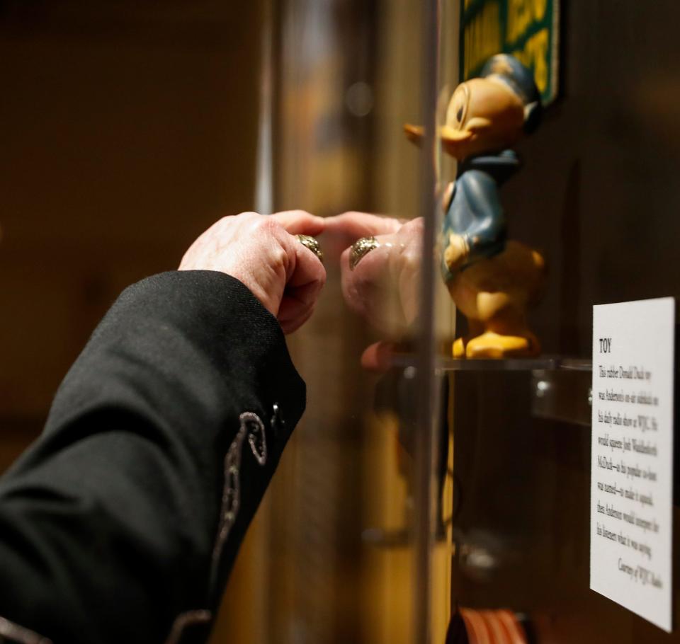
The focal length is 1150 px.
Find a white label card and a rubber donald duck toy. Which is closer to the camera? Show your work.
White label card: pixel (632, 456), depth ≈ 74.2 cm
Rubber donald duck toy: pixel (481, 213), depth ≈ 86.5 cm
Depths: 74.2 < 86.5
Closer: white label card
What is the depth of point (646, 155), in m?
0.816
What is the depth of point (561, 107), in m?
0.882
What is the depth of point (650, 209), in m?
0.813
